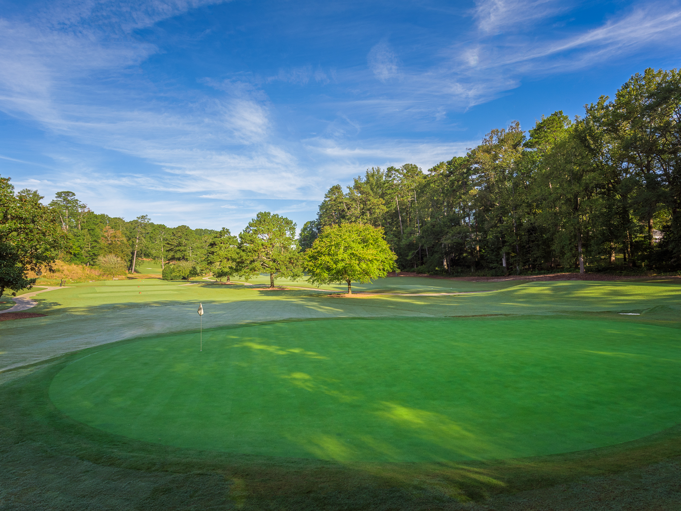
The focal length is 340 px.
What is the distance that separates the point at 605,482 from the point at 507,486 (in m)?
1.01

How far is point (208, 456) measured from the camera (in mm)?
4401

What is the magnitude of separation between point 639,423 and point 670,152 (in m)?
37.5

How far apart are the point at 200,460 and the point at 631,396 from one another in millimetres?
6994

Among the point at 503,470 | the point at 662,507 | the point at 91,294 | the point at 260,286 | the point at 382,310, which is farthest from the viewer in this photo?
the point at 260,286

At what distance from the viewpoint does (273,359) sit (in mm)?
9541

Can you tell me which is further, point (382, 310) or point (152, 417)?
point (382, 310)

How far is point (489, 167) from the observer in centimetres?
4936

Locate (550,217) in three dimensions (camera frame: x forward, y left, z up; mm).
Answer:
(39330, -24531, 4368)

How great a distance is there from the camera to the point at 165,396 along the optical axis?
6.67 m

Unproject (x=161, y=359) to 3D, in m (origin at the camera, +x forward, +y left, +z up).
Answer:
(9.66, 4.94, -2.88)

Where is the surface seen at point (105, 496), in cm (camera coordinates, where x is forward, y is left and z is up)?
(354, 236, -243)

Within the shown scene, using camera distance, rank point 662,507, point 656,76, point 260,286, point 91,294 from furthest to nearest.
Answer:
point 260,286
point 91,294
point 656,76
point 662,507

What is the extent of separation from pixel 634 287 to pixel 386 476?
97.6ft

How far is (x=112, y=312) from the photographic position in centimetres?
2365

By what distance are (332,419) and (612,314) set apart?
16.4 metres

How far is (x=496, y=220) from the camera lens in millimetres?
50186

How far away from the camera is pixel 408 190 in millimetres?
76091

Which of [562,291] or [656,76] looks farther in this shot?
[656,76]

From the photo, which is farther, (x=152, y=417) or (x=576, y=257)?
(x=576, y=257)

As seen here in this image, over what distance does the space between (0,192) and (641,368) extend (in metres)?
29.6

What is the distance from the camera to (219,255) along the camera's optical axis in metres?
43.7

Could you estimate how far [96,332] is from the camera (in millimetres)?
15963
